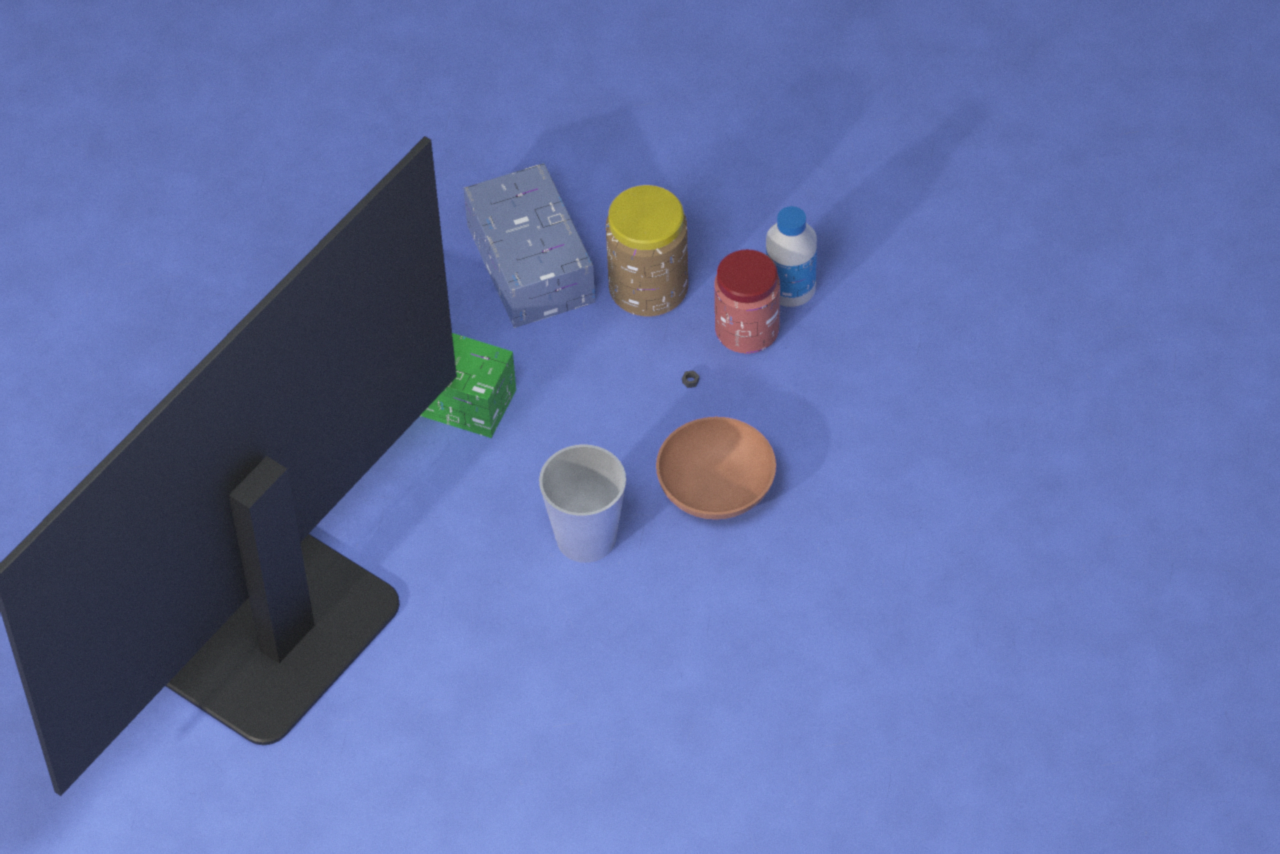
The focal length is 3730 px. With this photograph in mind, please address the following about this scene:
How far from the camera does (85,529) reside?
326.5cm

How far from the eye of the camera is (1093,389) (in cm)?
385.0

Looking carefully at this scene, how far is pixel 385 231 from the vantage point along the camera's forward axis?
136.37 inches

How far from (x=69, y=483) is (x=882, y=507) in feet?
2.725

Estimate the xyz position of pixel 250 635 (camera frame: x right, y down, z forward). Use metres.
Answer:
(-0.385, 0.206, 3.687)

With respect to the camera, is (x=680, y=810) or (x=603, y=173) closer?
(x=680, y=810)

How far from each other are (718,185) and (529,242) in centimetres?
24.5

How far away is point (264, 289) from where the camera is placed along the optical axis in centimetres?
395.4

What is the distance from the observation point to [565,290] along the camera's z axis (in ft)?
12.782

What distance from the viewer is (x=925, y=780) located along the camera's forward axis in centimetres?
358.3

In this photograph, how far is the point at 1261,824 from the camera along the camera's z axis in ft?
11.635

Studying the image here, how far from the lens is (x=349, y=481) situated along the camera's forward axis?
3661 mm

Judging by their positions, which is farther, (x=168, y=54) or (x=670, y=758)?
(x=168, y=54)

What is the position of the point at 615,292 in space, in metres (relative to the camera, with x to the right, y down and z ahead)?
(-0.026, -0.141, 3.908)

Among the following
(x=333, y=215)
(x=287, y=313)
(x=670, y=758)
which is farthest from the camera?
(x=333, y=215)

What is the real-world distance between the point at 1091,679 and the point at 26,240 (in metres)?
1.240

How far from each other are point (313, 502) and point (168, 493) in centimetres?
27.9
